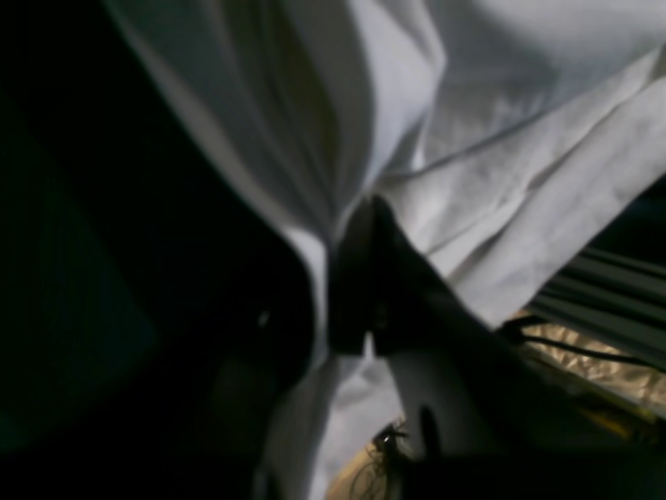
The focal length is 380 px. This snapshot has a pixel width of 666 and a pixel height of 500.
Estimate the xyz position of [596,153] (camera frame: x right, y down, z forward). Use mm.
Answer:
(148, -54, 205)

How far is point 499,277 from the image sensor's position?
0.192m

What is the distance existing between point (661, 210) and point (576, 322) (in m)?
0.723

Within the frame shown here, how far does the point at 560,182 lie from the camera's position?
0.196m

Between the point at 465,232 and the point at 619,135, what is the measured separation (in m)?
0.133

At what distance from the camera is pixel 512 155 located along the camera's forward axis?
0.573 feet

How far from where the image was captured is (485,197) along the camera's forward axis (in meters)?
0.173

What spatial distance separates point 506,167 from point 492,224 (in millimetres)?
28

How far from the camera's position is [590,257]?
34.7cm

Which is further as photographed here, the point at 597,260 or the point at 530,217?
the point at 597,260

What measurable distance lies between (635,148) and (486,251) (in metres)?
0.130

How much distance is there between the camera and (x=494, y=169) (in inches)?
6.71

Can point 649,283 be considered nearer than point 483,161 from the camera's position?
No

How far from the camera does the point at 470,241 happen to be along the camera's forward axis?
0.582 ft

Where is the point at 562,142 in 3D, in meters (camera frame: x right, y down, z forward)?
(0.126, -0.059, 0.201)

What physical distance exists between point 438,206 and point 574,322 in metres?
0.283

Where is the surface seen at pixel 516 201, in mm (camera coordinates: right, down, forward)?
(94, -25, 190)

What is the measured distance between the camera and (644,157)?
0.229 metres

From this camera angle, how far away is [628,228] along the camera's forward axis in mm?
868

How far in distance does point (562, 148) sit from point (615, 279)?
0.194 meters
